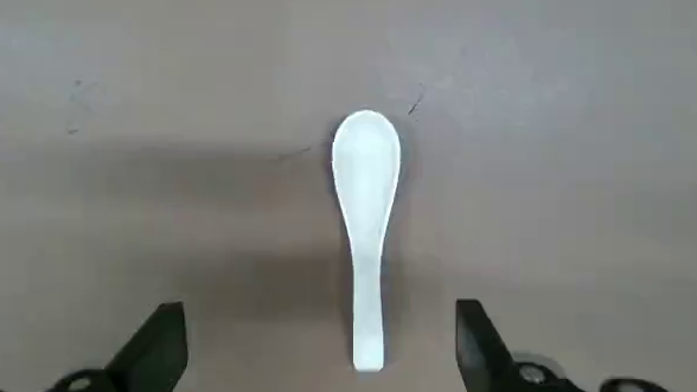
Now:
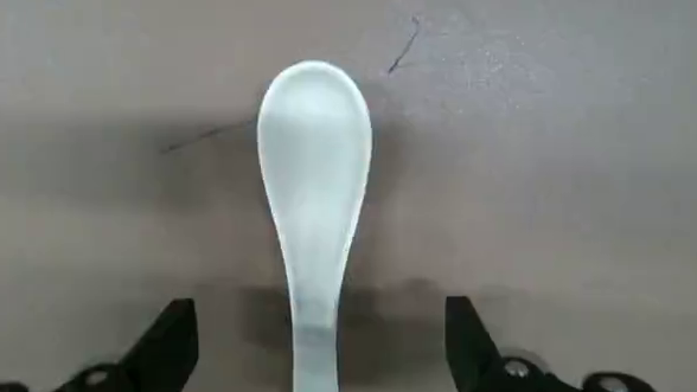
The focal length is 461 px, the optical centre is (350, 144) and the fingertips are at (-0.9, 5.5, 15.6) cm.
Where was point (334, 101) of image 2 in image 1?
[379, 136]
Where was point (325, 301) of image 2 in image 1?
[373, 258]
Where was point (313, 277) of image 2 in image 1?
[365, 243]
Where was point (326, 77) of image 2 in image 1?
[374, 120]
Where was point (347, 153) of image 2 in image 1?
[387, 169]
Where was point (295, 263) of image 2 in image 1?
[355, 238]
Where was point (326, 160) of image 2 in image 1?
[374, 171]
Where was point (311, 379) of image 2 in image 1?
[365, 307]
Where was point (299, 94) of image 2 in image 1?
[357, 131]
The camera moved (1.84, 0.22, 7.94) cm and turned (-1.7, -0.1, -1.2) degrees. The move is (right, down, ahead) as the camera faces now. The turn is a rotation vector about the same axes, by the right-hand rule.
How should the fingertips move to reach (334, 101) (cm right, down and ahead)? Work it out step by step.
Match in image 1: (379, 136)
Lens distortion: small
Corrected for the turn = (379, 136) rotated by (1.7, 0.1, 1.2) degrees = (380, 123)
Shift in x = 380 - 334 = 46 px
Pixels from centre = 380 - 350 = 30 px
Depth = (focal length × move right - pixels from centre × move ahead) / shift = (461 × 1.84 - 30 × 7.94) / 46 = (848.24 - 238.2) / 46 = 610.04 / 46 = 13.3 cm
Right of the camera = (x - centre x) × depth / focal length = (334 - 350) × 13.3 / 461 = -0.5 cm
Down from the camera = (y - centre y) × depth / focal length = (101 - 144) × 13.3 / 461 = -1.2 cm
From the fingertips = (right, down, depth) - fingertips = (-0.5, -1.2, 13.3) - (-0.9, 5.5, 15.6) = (0.4, -6.7, -2.3) cm
Is that point where the fingertips would close? no
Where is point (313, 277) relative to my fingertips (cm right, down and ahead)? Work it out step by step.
Match in image 1: (365, 243)
Lens distortion: small
Corrected for the turn = (365, 243) rotated by (1.7, 0.1, 1.2) degrees = (364, 229)
Shift in x = 364 - 313 = 51 px
Pixels from centre = 364 - 350 = 14 px
Depth = (focal length × move right - pixels from centre × move ahead) / shift = (461 × 1.84 - 14 × 7.94) / 51 = (848.24 - 111.16) / 51 = 737.08 / 51 = 14.5 cm
Right of the camera = (x - centre x) × depth / focal length = (313 - 350) × 14.5 / 461 = -1.2 cm
Down from the camera = (y - centre y) × depth / focal length = (277 - 144) × 14.5 / 461 = 4.2 cm
From the fingertips = (right, down, depth) - fingertips = (-1.2, 4.2, 14.5) - (-0.9, 5.5, 15.6) = (-0.3, -1.3, -1.1) cm
Is that point where the fingertips would close? maybe
